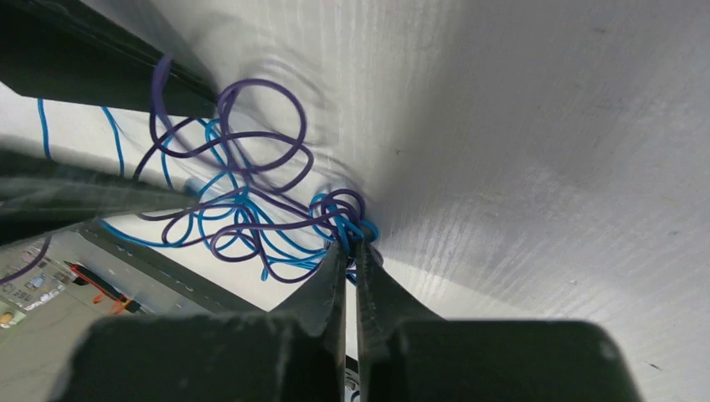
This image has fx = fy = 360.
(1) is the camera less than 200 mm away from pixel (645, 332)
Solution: Yep
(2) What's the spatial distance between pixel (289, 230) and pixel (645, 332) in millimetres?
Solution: About 140 mm, straight-line.
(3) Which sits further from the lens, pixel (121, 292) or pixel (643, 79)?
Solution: Pixel (121, 292) is the farther one.
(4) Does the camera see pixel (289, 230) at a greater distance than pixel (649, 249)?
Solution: Yep
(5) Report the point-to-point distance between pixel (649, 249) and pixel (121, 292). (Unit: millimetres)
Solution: Roughly 990 mm in a straight line.
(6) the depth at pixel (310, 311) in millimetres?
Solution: 76 mm from the camera.
